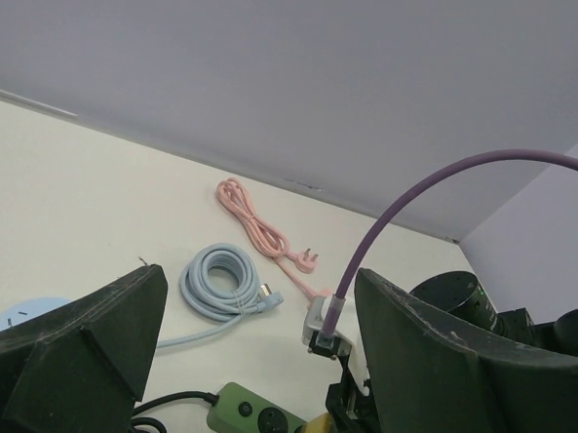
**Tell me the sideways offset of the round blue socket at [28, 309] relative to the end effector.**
The left/right displacement of the round blue socket at [28, 309] relative to the tool tip is 24.4 centimetres left.

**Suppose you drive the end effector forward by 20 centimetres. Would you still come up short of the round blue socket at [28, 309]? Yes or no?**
no

